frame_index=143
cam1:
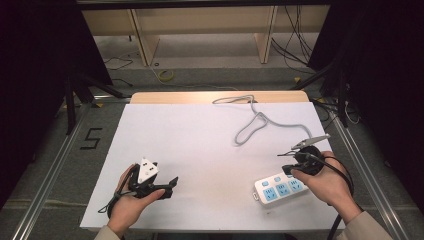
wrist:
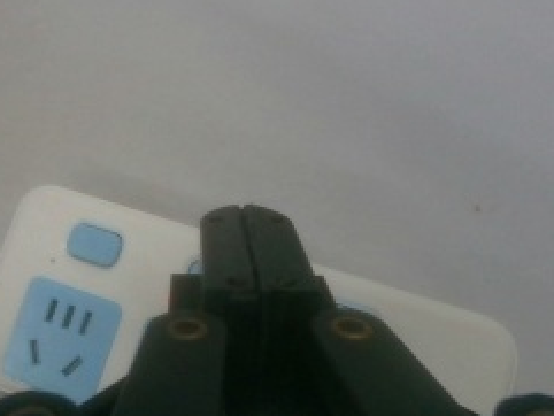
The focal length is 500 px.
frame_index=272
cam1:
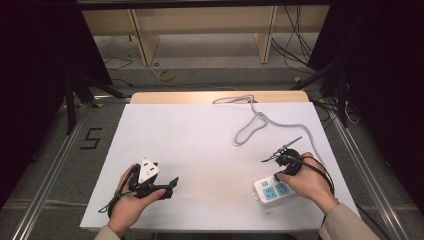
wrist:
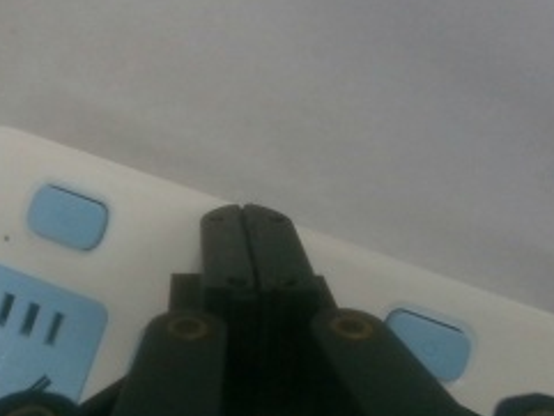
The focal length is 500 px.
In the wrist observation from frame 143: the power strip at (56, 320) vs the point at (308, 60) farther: point at (308, 60)
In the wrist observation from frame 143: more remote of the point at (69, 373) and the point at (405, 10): point at (405, 10)
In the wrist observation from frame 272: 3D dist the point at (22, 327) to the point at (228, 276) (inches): 2.4
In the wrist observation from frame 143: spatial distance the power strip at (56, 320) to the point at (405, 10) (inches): 7.6
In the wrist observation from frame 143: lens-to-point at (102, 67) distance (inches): 8.5
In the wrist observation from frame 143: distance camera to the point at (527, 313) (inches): 7.8
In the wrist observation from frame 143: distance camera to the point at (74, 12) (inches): 8.7
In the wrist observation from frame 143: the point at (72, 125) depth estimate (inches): 8.1
